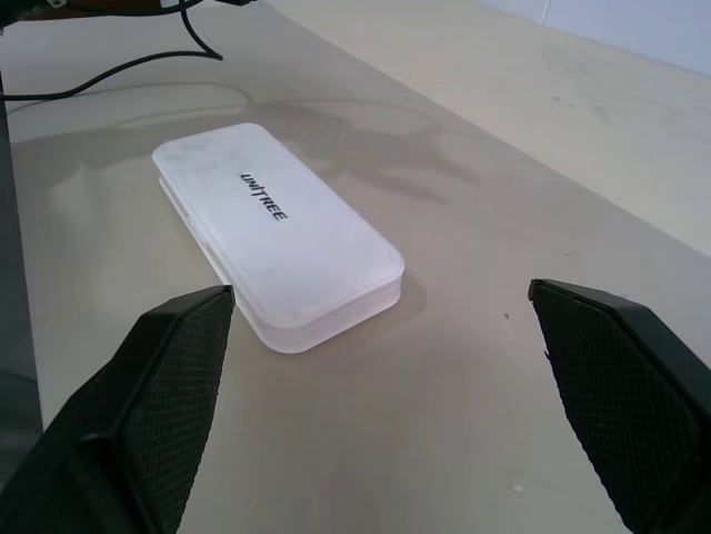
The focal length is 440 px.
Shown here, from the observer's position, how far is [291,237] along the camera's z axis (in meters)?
0.25

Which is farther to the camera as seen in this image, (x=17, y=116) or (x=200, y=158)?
(x=17, y=116)

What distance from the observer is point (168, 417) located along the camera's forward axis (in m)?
0.07

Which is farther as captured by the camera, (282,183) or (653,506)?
(282,183)

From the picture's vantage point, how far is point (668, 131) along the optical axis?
1.478ft

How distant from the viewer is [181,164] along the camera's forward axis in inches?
11.72

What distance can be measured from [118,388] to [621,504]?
7.9 cm

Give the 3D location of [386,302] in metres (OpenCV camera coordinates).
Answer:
(0.020, 0.021, 0.247)

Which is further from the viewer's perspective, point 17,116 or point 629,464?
point 17,116

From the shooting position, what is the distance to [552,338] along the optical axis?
9.3cm

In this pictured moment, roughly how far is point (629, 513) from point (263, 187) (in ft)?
0.83

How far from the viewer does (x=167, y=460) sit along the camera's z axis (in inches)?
2.58

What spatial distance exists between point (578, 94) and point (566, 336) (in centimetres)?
52.3

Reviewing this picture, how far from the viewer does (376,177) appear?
1.122 ft

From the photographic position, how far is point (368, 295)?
0.763 ft

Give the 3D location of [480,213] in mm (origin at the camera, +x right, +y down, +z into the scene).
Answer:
(95, -38, 318)

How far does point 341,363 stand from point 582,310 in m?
0.15
